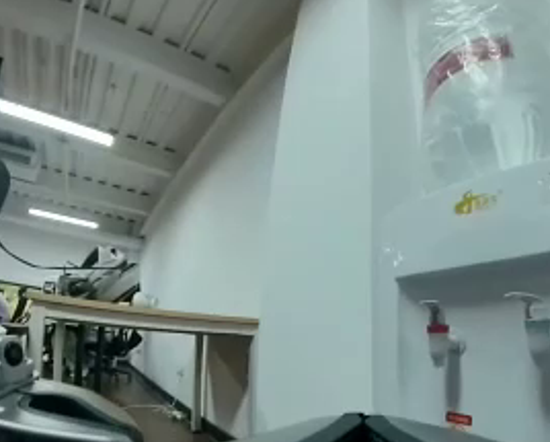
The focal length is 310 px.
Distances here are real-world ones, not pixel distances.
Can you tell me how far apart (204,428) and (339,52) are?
230.6 centimetres

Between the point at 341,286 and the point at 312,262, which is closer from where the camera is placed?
the point at 341,286

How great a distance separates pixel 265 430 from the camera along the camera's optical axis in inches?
35.28

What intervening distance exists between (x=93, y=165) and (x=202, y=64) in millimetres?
2759

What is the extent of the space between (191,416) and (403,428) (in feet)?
8.46

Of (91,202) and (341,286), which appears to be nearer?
(341,286)

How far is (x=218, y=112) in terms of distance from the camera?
305.9 centimetres

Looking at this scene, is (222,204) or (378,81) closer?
(378,81)

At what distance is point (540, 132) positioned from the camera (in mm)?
309

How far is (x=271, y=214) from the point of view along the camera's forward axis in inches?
46.29

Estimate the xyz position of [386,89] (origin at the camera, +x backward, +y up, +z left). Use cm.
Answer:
(-94.3, 43.9, -34.1)

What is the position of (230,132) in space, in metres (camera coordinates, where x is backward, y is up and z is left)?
(-2.743, 0.752, 0.389)

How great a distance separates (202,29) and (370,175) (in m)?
2.35

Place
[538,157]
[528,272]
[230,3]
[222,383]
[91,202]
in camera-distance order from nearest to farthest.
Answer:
[528,272] → [538,157] → [222,383] → [230,3] → [91,202]

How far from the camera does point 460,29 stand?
0.43 m

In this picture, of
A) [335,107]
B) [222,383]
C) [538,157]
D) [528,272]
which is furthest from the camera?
[222,383]

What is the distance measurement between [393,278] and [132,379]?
457.3 cm

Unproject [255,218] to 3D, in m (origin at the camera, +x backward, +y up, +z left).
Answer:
(-1.912, 0.013, 0.117)

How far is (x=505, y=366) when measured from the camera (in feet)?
0.81

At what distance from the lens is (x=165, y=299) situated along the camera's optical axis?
3.44 metres

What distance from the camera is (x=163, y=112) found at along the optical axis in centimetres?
345.7

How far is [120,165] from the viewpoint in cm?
451.3

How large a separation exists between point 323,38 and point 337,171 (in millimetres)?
742
